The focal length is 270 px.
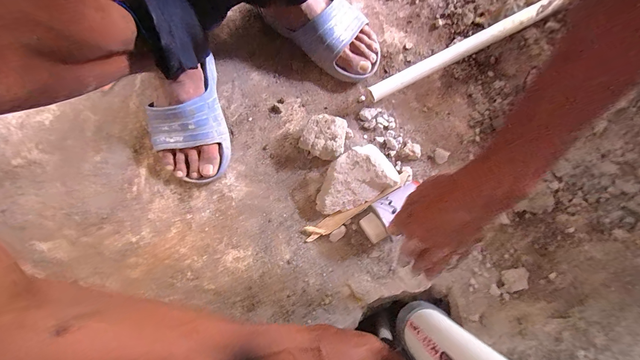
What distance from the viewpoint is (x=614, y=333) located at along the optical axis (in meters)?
0.299

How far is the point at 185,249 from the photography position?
43.8 cm

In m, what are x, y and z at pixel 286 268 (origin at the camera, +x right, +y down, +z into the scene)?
(-0.054, 0.141, 0.433)

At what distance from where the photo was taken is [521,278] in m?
0.389

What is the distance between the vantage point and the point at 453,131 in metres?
0.483

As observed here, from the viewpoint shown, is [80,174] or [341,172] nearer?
[341,172]

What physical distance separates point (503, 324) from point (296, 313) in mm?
288

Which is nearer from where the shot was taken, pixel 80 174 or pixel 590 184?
pixel 590 184

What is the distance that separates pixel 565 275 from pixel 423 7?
50.6 cm

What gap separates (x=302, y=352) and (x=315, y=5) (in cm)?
49.8

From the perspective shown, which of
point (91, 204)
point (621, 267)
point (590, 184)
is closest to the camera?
point (621, 267)

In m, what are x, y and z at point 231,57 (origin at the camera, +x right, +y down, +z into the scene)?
(-0.169, -0.234, 0.518)

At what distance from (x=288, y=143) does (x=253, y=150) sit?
6.3cm

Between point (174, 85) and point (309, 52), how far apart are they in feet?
0.759

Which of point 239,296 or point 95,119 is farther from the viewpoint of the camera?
point 95,119

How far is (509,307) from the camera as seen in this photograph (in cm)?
38.2

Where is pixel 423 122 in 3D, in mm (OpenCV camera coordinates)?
(185, -104, 487)

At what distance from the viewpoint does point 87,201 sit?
1.499 ft

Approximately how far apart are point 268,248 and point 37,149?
440mm

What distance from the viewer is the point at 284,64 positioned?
514 mm

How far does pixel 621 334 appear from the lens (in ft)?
0.965

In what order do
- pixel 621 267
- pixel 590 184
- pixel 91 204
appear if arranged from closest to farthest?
pixel 621 267 < pixel 590 184 < pixel 91 204

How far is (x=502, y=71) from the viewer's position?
0.488m
